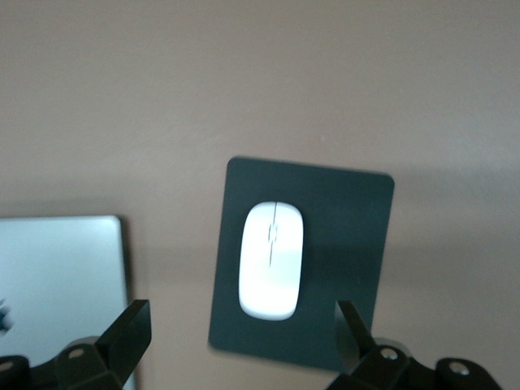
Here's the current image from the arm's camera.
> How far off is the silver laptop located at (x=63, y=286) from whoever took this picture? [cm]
approx. 33.6 cm
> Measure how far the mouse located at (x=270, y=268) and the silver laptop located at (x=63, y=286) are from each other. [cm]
approx. 22.6 cm
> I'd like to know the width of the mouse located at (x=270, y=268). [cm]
approx. 5.8 cm
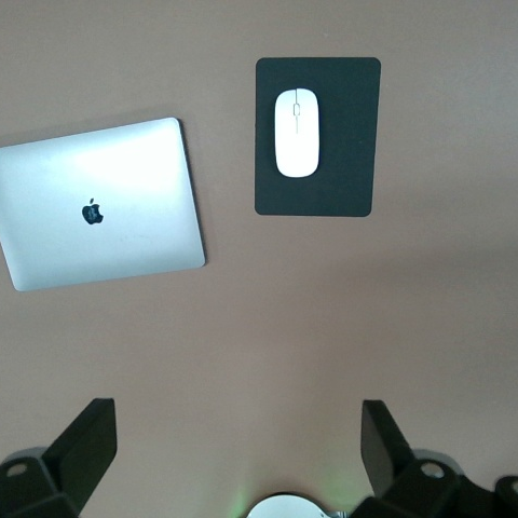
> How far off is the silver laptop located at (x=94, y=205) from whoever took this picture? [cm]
approx. 60.3 cm
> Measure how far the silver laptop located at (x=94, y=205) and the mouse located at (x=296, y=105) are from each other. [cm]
approx. 31.8 cm
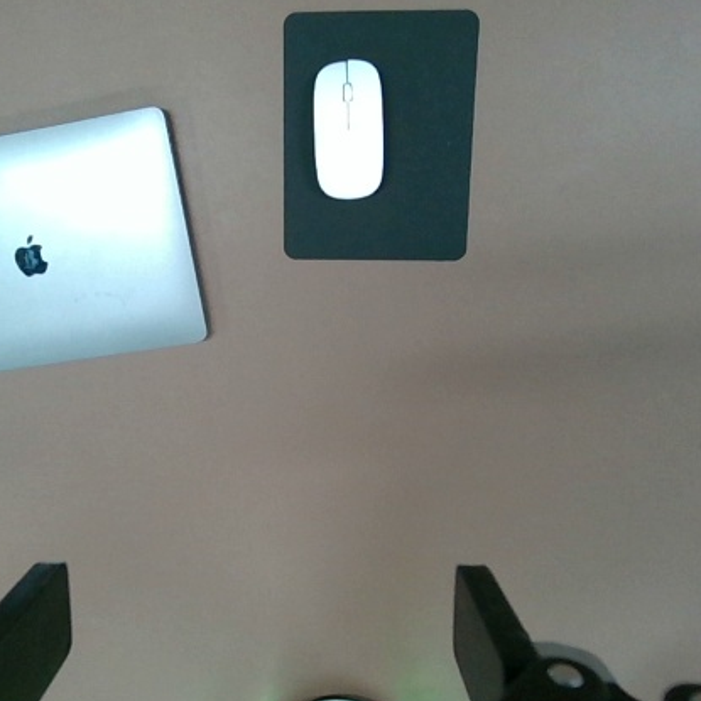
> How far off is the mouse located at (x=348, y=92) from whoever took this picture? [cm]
approx. 54.4 cm
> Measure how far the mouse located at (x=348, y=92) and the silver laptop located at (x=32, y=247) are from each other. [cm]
approx. 31.8 cm
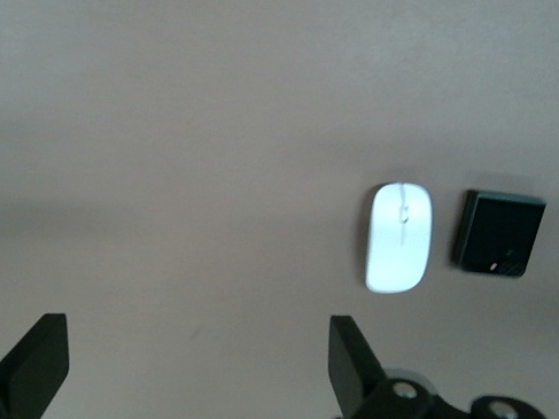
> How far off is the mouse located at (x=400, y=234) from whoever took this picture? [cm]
approx. 41.6 cm
